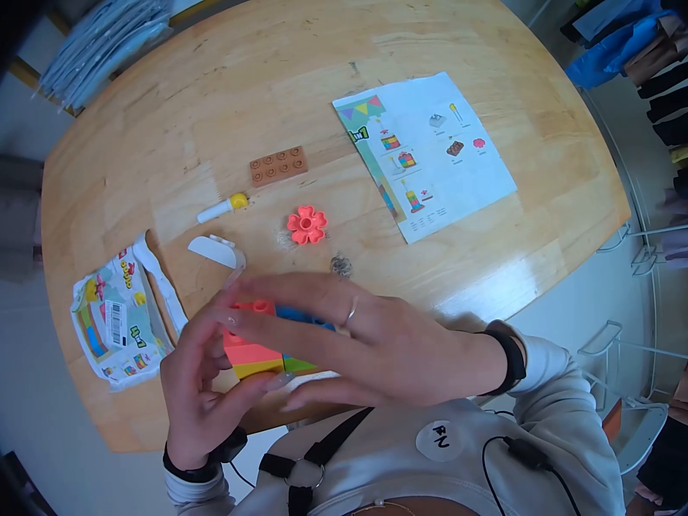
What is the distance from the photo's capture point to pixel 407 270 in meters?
0.28

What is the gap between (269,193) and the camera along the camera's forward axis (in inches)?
11.35

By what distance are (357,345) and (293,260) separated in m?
0.17

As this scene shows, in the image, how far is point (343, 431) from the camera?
0.671 feet

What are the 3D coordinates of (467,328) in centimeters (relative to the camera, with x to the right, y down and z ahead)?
(14.6, 8.4, 28.3)

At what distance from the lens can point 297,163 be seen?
279 millimetres

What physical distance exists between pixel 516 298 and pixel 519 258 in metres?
0.05

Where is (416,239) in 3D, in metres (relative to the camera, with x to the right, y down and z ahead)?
(0.080, -0.021, 0.287)

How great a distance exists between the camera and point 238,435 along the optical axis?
214mm

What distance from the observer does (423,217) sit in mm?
288

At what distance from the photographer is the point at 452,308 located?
28.1 cm

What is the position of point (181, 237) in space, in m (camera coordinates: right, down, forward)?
(-0.202, -0.026, 0.281)

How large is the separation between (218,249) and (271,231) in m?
0.06

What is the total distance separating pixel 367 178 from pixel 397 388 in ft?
0.75

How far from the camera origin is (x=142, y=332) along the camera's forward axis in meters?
0.25

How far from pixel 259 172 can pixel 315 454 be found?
0.29 m

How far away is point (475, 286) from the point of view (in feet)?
0.93

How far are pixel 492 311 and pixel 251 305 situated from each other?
276mm
